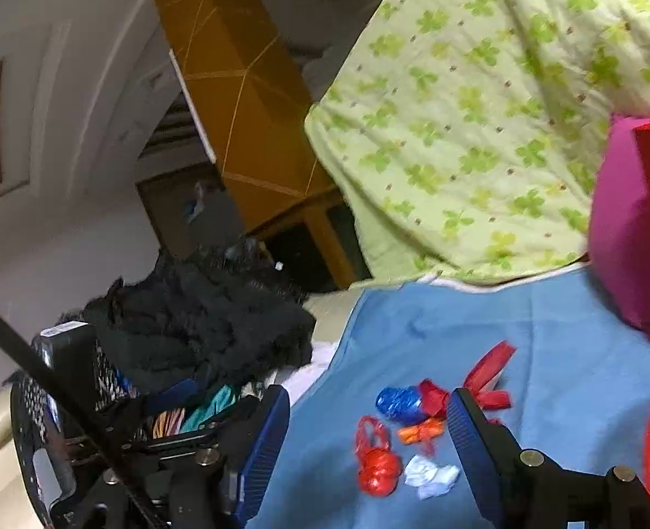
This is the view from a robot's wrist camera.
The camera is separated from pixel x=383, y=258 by 1.3 meters.
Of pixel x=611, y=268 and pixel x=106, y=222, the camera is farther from pixel x=106, y=222.
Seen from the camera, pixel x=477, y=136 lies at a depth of 1.0 meters.
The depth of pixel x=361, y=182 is 1.2 meters.
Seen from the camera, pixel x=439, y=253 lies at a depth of 1.0 meters.
